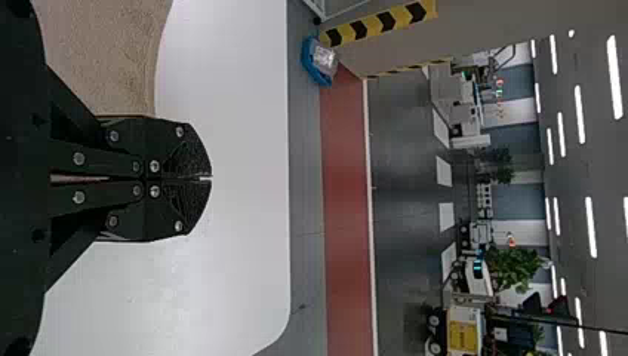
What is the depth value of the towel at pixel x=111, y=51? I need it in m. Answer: 0.261
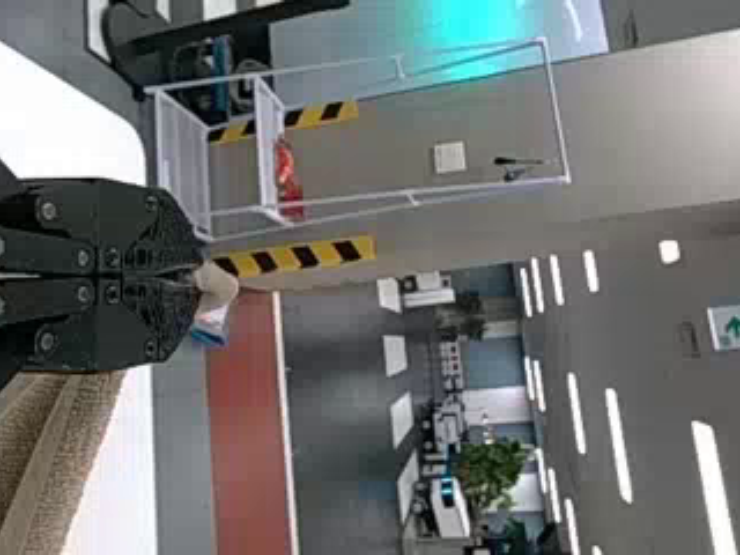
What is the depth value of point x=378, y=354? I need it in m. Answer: 6.194
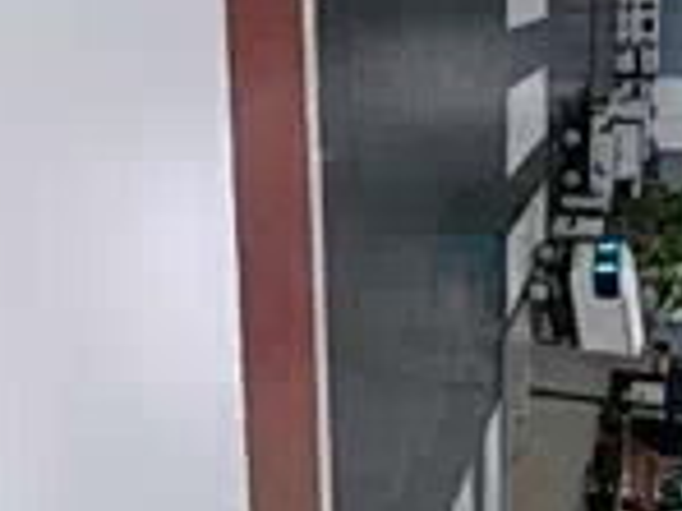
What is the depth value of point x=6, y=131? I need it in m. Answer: 0.276
